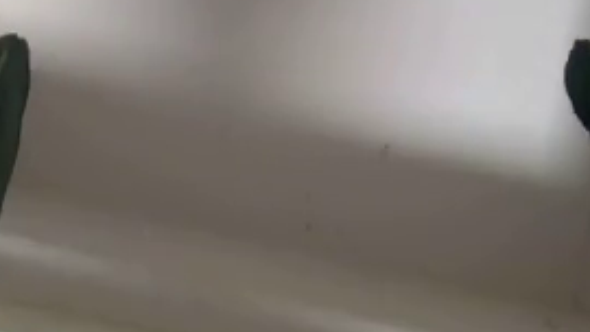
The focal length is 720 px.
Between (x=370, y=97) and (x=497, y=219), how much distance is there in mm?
91

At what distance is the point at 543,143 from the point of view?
37.7 cm

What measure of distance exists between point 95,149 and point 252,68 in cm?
9.7

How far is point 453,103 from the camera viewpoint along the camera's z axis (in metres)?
0.382

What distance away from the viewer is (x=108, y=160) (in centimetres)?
38.4

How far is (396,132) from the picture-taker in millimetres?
382

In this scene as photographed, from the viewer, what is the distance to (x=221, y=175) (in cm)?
38.4

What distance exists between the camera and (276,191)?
15.15 inches

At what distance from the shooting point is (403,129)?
382 mm

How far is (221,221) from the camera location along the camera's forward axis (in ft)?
1.266

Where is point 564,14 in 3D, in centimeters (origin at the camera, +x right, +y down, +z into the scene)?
(14.3, -8.1, 37.8)

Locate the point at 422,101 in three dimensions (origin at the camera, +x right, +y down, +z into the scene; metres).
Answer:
(0.068, -0.035, 0.382)

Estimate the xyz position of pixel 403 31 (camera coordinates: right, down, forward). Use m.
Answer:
(0.059, -0.074, 0.383)

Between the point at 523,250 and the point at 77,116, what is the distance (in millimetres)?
246

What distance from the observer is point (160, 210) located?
386mm

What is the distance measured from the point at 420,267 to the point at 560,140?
3.86 inches
